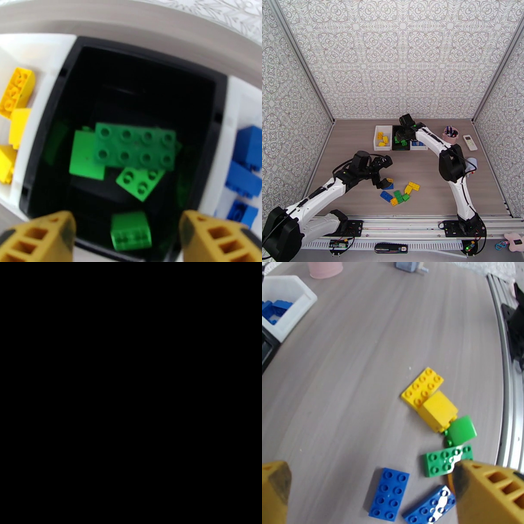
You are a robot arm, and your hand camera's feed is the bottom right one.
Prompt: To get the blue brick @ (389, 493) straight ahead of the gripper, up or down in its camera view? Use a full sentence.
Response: To point right at the blue brick @ (389, 493), the image-frame shift for the gripper is down.

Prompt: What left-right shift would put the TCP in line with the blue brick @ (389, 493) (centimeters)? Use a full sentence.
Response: Relative to the jaws, the side-to-side position of the blue brick @ (389, 493) is 2.3 cm right.

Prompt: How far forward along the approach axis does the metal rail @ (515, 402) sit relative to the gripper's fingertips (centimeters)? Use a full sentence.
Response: Moving straight along its axis, the tool tip reaches the level of the metal rail @ (515, 402) after 14.2 cm.

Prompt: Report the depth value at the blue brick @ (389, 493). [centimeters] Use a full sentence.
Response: From the lens, the blue brick @ (389, 493) is about 18.1 cm away.

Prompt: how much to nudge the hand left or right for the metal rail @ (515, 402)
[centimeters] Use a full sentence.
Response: The off-center distance of the metal rail @ (515, 402) from the gripper centerline is 25.8 cm right.

